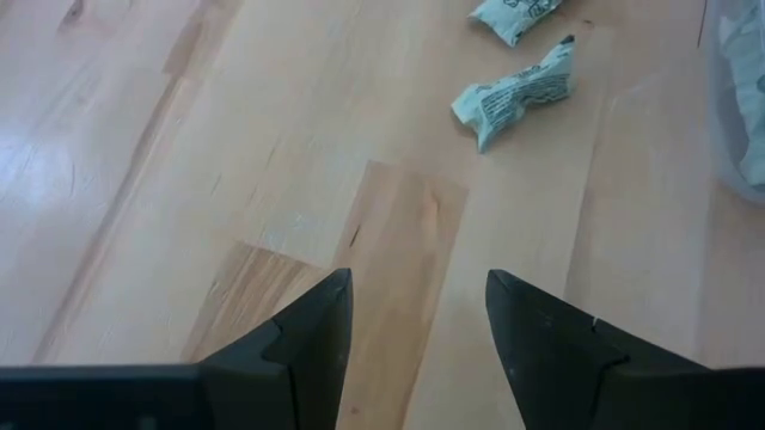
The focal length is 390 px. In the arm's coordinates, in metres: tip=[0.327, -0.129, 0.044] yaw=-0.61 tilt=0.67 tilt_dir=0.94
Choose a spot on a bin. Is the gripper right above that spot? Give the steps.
Bin: pixel (740, 97)
Where the gripper would land: (411, 301)
Gap right in the picture ≈ 0.134 m
Gap up in the picture ≈ 0.080 m
Picture right, in the arm's axes = (cos(yaw), sin(yaw)) = (cos(-0.61), sin(-0.61)) = (0.820, -0.573)
Picture up, in the arm's axes = (-sin(yaw), cos(yaw)) = (0.573, 0.820)
Move = gap right * picture right + gap up * picture up = 0.134 * (0.820, -0.573) + 0.080 * (0.573, 0.820) = (0.156, -0.011) m
Goal = tip + move = (0.327, -0.129) + (0.156, -0.011) = (0.483, -0.140) m
Distance to move = sqrt(0.156^2 + (-0.011)^2) = 0.156 m
Lined up (within 0.02 m)? 0.156 >= 0.02, so no
